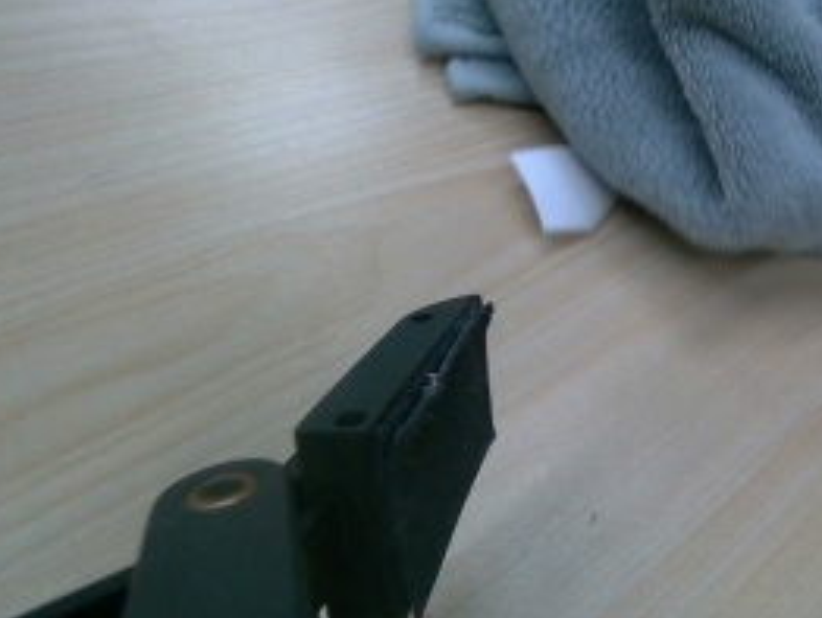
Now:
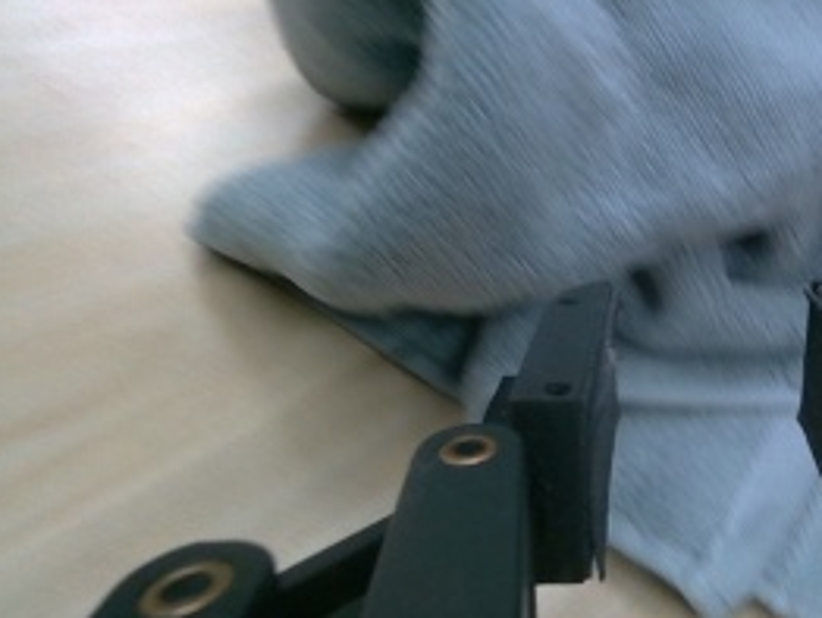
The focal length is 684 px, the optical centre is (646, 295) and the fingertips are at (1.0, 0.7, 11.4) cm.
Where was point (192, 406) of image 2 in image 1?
[289, 352]
